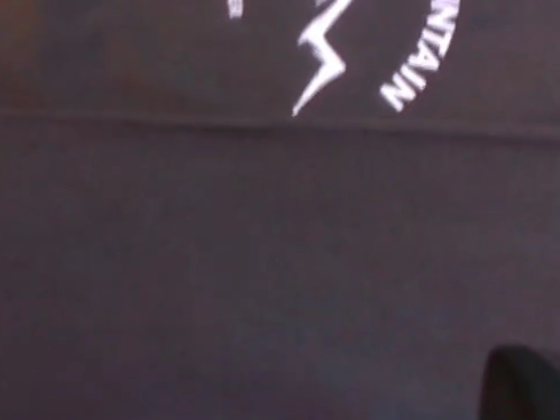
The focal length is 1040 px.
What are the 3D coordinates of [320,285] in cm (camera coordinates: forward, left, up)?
(29.9, -1.1, -2.1)

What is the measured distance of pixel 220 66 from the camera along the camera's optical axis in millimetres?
302

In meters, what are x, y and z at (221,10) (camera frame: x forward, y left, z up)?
(0.305, 0.017, 0.059)

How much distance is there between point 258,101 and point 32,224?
0.074 m

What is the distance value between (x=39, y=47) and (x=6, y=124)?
2.4 centimetres

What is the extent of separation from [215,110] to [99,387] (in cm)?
8.5

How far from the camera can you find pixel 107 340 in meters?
0.286

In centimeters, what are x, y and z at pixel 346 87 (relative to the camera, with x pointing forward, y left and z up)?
(31.0, -2.0, 3.7)

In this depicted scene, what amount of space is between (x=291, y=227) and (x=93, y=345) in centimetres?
6.5

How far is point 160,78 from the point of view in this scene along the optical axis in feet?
0.978

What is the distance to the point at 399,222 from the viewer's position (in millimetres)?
307

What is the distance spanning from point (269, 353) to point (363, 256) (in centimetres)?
3.9

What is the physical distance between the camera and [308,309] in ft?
0.976

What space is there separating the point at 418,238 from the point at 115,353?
93mm

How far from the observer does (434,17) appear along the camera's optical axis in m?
0.319

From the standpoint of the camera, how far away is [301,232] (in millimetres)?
300

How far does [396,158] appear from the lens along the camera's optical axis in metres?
0.309

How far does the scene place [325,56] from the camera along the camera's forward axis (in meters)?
0.310
